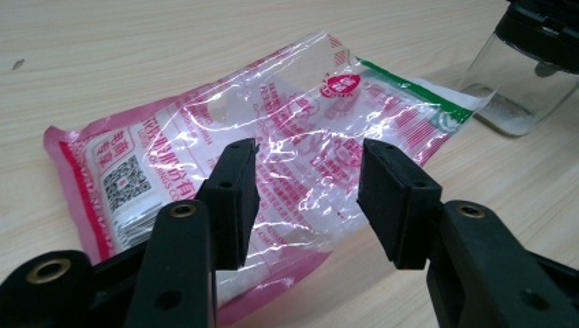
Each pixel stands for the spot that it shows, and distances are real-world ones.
How far off is the spot at (185, 82) from the spot at (260, 274)?
Answer: about 0.182 meters
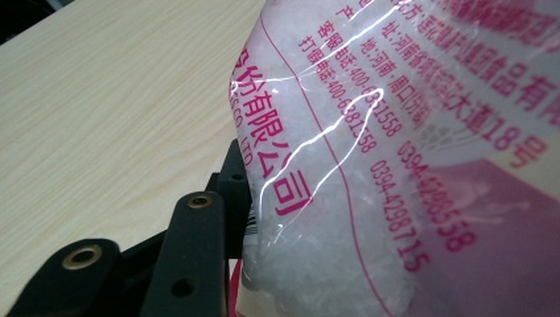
How far off is the spot at (23, 163) from the spot at (141, 252)?
Answer: about 0.242 meters
